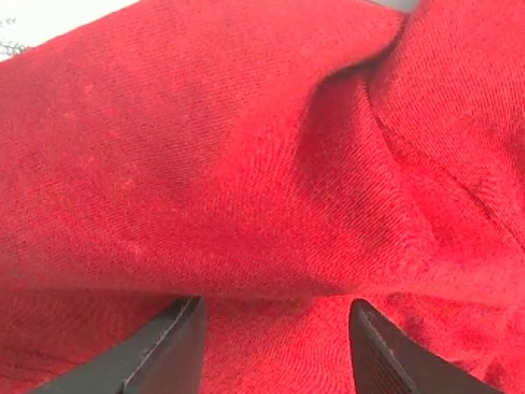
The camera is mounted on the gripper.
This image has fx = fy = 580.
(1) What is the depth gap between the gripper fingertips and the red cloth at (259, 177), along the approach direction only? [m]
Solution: 0.014 metres
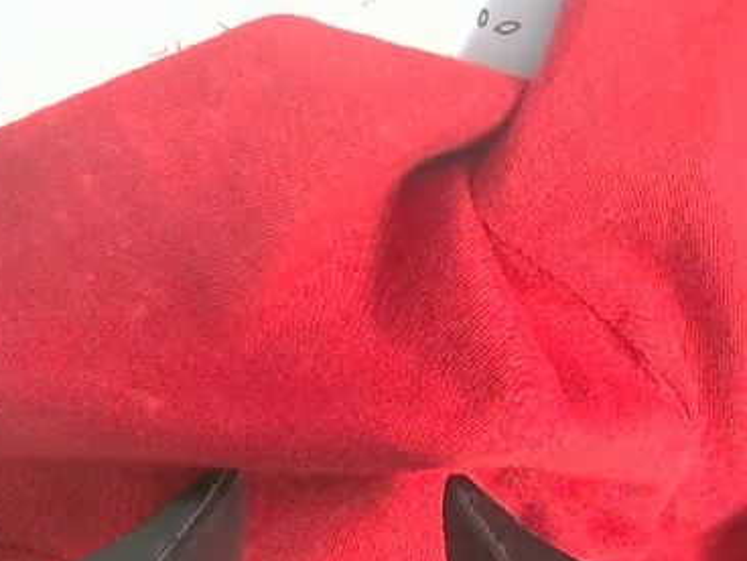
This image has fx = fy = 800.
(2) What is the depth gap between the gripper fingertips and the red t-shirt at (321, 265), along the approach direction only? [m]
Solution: 0.018 metres
